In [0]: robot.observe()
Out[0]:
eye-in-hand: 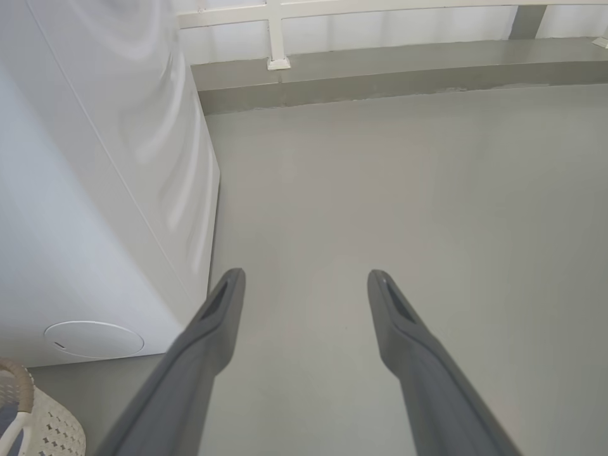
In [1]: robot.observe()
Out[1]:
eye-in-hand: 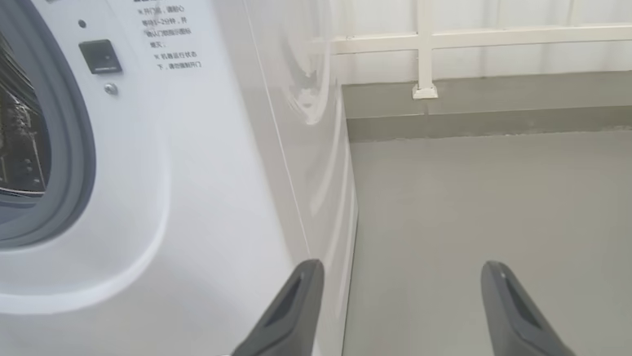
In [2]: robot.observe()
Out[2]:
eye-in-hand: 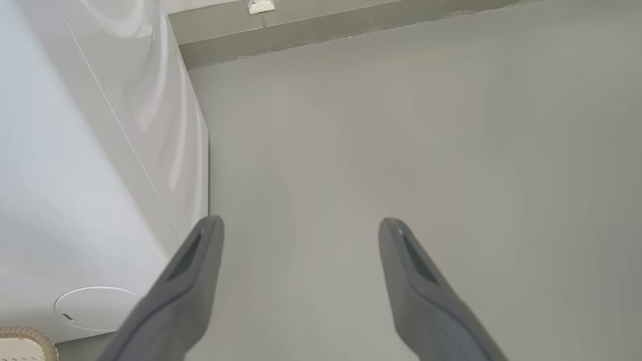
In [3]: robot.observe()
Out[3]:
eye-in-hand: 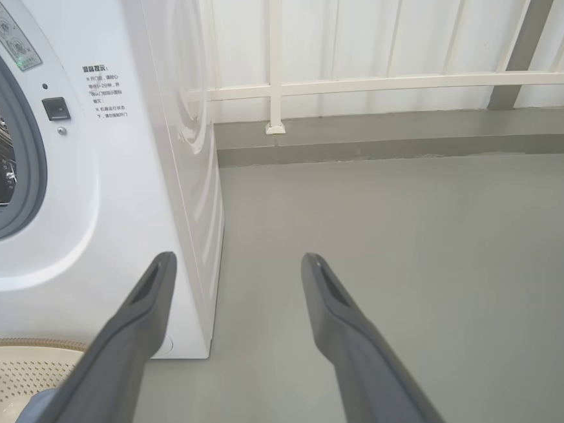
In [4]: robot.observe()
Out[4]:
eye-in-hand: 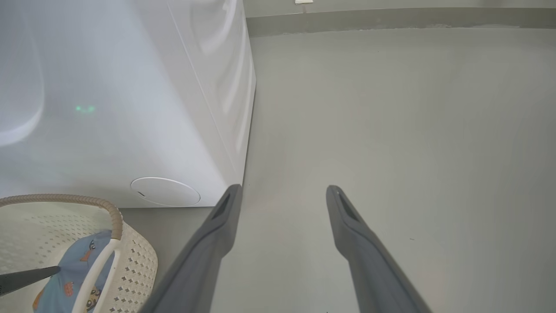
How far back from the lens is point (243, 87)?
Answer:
47.6 centimetres
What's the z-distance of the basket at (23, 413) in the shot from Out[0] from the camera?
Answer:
24.8 centimetres
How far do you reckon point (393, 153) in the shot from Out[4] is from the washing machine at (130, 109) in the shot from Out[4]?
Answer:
48.5 centimetres
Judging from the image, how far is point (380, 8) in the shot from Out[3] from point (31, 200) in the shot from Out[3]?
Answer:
119.1 centimetres
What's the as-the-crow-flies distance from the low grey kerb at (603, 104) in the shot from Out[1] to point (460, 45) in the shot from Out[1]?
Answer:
41.3 centimetres
